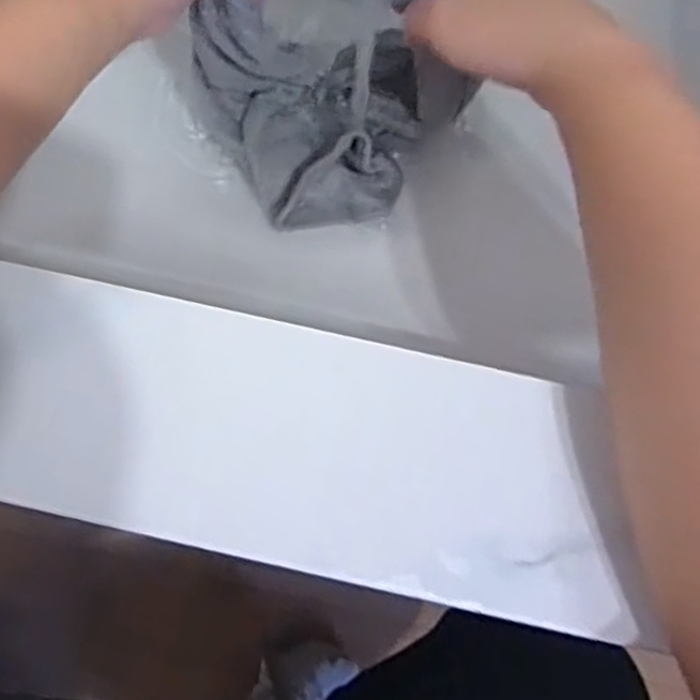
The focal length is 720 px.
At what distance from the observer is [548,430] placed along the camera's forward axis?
1.089 ft

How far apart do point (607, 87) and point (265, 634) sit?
87.9 centimetres

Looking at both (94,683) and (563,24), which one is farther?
(94,683)

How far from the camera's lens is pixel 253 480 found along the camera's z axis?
0.305 meters

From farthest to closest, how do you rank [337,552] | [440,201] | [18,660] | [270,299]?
[18,660]
[440,201]
[270,299]
[337,552]

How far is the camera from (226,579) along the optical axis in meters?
1.040

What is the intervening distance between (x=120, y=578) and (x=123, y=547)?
37 mm

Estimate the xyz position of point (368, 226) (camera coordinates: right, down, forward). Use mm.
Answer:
(11, -80, 457)

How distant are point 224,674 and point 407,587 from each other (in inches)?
31.24

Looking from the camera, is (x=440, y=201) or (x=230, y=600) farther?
(x=230, y=600)

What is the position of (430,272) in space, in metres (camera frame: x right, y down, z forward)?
(0.046, -0.049, 0.443)

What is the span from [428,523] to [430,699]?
0.472m

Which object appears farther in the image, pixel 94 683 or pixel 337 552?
pixel 94 683

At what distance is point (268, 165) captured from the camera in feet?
1.444

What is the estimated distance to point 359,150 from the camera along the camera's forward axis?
0.451m

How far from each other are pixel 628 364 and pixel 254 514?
0.524 ft

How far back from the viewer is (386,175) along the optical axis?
18.45 inches

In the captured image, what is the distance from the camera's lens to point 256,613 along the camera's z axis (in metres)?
1.030

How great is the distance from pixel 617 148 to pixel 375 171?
181 millimetres

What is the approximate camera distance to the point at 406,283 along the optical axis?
43.8cm

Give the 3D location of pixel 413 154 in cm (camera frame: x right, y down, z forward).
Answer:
(4.2, -13.2, 47.8)

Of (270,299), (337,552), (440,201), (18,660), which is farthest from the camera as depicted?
(18,660)

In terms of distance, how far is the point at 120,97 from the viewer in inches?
16.90
